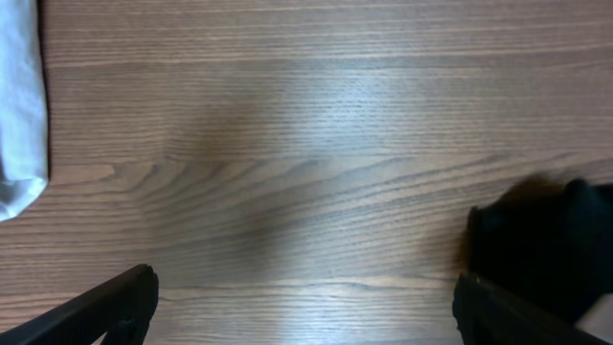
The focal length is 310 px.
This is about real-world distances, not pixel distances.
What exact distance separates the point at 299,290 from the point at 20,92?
29.1 centimetres

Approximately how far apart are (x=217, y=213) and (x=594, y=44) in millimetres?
392

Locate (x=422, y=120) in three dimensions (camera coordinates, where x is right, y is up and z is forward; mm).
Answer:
(109, 50, 294)

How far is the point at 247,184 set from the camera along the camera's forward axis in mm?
293

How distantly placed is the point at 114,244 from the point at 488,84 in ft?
1.27

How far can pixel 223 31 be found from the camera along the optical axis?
0.27 meters

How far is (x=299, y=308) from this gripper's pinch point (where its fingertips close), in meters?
0.24

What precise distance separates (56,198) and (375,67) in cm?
31.8

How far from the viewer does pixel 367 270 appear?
312 mm

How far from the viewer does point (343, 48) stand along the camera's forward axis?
28.1 cm

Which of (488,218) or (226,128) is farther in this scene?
(488,218)

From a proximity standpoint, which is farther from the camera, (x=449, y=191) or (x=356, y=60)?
(x=449, y=191)

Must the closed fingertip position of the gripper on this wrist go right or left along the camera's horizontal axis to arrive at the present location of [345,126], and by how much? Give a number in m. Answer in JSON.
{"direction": "right", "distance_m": 0.036}

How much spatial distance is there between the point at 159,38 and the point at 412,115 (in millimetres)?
238

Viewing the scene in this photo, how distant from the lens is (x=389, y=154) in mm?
297

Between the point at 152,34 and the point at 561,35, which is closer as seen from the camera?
the point at 152,34

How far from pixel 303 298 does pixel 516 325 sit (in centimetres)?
26.6

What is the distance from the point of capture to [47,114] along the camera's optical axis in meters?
0.27

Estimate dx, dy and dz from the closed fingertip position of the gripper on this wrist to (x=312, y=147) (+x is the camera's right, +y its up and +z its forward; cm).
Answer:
(0.6, 5.8, 19.6)

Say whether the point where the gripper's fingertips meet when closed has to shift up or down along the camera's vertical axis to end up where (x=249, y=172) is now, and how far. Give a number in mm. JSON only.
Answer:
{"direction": "up", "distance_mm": 34}

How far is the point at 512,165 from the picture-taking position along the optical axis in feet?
1.00

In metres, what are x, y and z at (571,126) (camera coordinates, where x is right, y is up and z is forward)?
(0.260, 0.046, 0.304)

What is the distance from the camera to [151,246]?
29.6 cm

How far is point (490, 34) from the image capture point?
0.940 feet

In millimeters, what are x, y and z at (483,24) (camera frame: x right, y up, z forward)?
(162, 138, 285)
